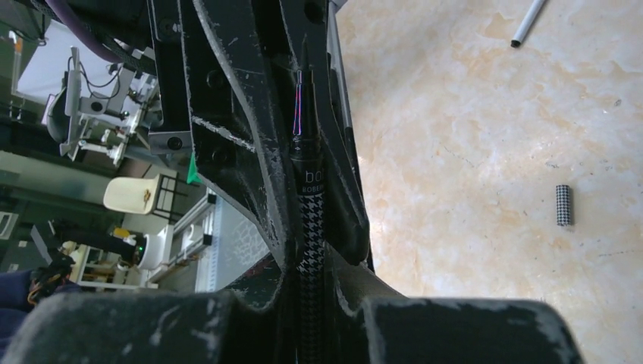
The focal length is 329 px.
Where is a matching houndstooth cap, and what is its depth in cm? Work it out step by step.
Pixel: (562, 204)
Opposite edges: (563, 185), (563, 225)
Size in the image = 225 - 185 = 40 px
Physical size ~ 3.5 cm
Distance = focal length * physical size / size in the image = 329 * 3.5 / 40 = 28.8 cm
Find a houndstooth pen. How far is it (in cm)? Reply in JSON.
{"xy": [311, 220], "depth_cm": 8.8}
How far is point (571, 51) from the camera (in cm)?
31.5
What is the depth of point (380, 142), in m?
0.487
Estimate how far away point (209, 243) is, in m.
0.847
